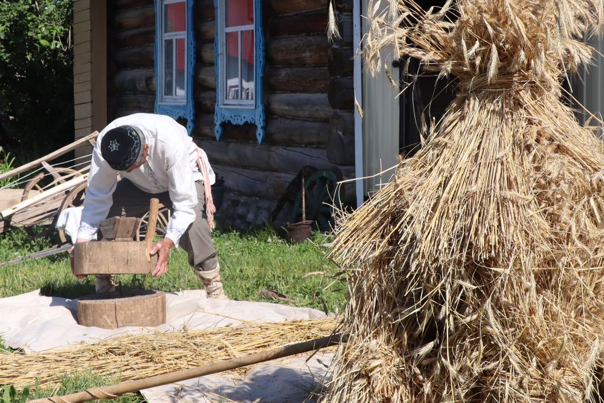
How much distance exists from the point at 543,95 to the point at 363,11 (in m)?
5.70

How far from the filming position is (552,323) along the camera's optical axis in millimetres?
3311

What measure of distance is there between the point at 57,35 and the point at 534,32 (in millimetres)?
13175

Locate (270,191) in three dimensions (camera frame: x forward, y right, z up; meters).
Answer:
(10.68, -0.34, 0.11)

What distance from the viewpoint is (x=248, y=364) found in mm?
4117

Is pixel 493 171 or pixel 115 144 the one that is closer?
pixel 493 171

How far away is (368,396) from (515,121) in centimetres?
107

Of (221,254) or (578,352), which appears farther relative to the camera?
(221,254)

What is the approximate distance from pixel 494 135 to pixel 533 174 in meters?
0.19

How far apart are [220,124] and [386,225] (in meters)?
8.16

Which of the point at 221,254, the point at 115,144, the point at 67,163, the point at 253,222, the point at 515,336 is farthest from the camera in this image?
the point at 67,163

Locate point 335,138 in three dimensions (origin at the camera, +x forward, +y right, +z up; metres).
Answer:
(9.47, 0.32, 0.60)

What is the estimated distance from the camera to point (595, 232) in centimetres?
338

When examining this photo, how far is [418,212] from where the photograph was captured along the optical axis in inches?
135

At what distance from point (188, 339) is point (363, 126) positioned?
4379 mm

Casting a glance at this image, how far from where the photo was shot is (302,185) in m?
9.57

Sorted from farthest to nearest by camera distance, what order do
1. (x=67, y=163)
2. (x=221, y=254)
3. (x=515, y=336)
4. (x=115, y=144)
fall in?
(x=67, y=163), (x=221, y=254), (x=115, y=144), (x=515, y=336)

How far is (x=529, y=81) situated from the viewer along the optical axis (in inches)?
139

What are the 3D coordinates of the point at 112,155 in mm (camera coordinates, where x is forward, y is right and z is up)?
(6078, -1178, 285)

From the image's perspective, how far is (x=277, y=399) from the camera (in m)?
4.62

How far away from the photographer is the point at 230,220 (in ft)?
36.3

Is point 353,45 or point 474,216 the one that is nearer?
point 474,216

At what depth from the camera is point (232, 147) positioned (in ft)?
37.5
